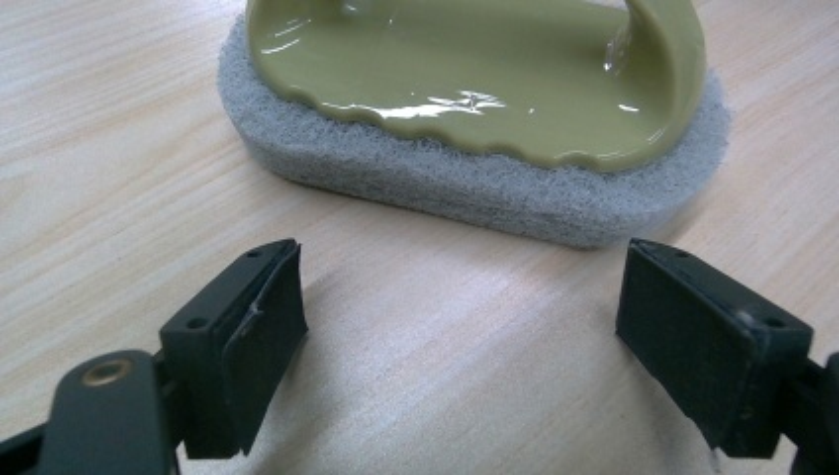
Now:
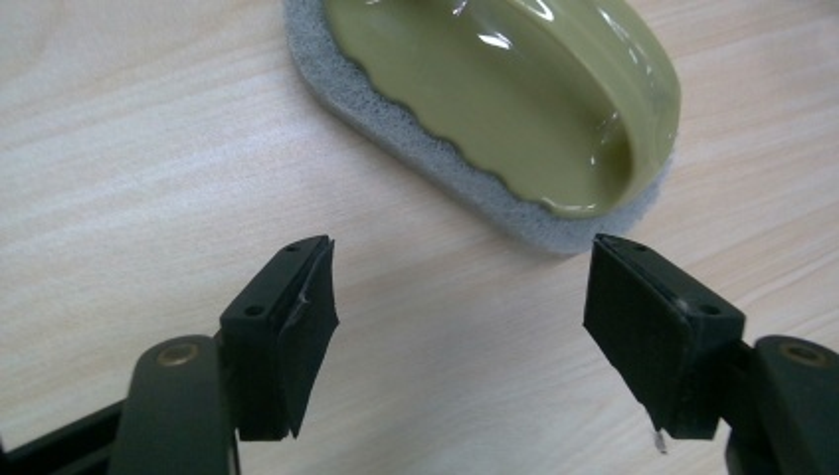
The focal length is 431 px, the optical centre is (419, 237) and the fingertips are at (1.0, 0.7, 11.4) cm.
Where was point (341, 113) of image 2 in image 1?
[300, 158]
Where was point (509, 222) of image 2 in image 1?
[549, 200]
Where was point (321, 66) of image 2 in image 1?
[264, 117]
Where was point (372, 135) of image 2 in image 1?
[343, 170]
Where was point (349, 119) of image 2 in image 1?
[312, 165]
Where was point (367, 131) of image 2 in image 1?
[334, 167]
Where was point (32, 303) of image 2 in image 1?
out of view
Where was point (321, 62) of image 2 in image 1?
[263, 113]
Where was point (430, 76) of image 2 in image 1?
[380, 75]
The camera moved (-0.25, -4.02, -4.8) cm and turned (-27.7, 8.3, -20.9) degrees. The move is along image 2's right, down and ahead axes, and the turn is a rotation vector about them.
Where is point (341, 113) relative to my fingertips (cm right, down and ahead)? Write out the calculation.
In image 1: (300, 158)
Lens distortion: small
With the camera's turn undone = (300, 158) rotated by (27.7, -8.3, 20.9) degrees = (280, -180)
Disparity in y = -180 − 113 = -293 px
Pixels from centre = -180 − 237 = -417 px
Depth = (focal length × move down − pixels from centre × move ahead) / disparity = (431 × (-4.02) − (-417) × (-4.8)) / (-293) = (-1732.62 − 2001.6) / (-293) = -3734.22 / (-293) = 12.7 cm
Right of the camera = (x − centre x) × depth / focal length = (341 − 419) × 12.7 / 431 = -2.3 cm
Down from the camera = (y − centre y) × depth / focal length = (113 − 237) × 12.7 / 431 = -3.7 cm
From the fingertips = (right, down, depth) − fingertips = (-2.3, -3.7, 12.7) − (1.0, 0.7, 11.4) = (-3.3, -4.4, 1.3) cm
Would closing now pinch that exact spot? no
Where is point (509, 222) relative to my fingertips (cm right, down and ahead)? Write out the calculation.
In image 1: (549, 200)
Lens distortion: small
With the camera's turn undone = (549, 200) rotated by (27.7, -8.3, 20.9) degrees = (543, 20)
Disparity in y = 20 − 222 = -202 px
Pixels from centre = 20 − 237 = -217 px
Depth = (focal length × move down − pixels from centre × move ahead) / disparity = (431 × (-4.02) − (-217) × (-4.8)) / (-202) = (-1732.62 − 1041.6) / (-202) = -2774.22 / (-202) = 13.7 cm
Right of the camera = (x − centre x) × depth / focal length = (509 − 419) × 13.7 / 431 = 2.9 cm
Down from the camera = (y − centre y) × depth / focal length = (222 − 237) × 13.7 / 431 = -0.5 cm
From the fingertips = (right, down, depth) − fingertips = (2.9, -0.5, 13.7) − (1.0, 0.7, 11.4) = (1.9, -1.2, 2.3) cm
Would closing now pinch that exact spot? no
